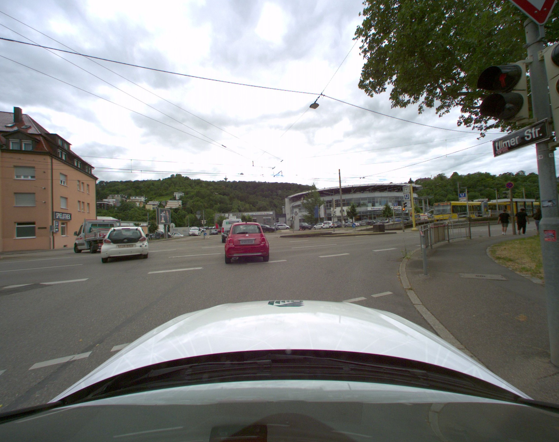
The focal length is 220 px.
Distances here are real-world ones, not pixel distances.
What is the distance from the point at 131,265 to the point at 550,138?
10569 millimetres

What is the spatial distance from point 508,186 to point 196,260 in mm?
20527

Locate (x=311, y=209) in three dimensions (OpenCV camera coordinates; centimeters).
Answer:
(1028, -357, 6879)

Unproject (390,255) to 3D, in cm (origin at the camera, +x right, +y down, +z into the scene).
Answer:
(461, 140, 882)

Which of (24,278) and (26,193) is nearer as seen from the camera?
(24,278)

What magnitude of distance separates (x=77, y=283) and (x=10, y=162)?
3407cm

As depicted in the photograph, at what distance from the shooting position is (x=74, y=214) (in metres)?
32.7

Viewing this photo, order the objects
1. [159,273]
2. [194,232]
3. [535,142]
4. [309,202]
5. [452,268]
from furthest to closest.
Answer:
[309,202] → [194,232] → [159,273] → [452,268] → [535,142]

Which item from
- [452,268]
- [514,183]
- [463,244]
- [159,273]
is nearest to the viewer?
[452,268]

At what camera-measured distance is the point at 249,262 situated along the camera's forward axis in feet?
26.1

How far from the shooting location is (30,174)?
87.1 ft

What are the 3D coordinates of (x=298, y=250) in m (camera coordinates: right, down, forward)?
(0.99, 1.45, 10.79)

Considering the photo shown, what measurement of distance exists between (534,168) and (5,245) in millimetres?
41366

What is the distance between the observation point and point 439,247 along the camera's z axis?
9.46m

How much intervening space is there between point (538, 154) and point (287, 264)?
6210mm

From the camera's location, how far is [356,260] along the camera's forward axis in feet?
25.9

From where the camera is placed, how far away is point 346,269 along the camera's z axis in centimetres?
658

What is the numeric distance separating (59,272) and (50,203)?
29.4m

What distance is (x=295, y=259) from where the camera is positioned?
8.30m

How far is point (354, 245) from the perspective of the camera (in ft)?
39.3

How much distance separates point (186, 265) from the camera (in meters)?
7.85

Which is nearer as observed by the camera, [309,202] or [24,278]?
[24,278]

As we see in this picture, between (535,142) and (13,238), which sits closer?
(535,142)
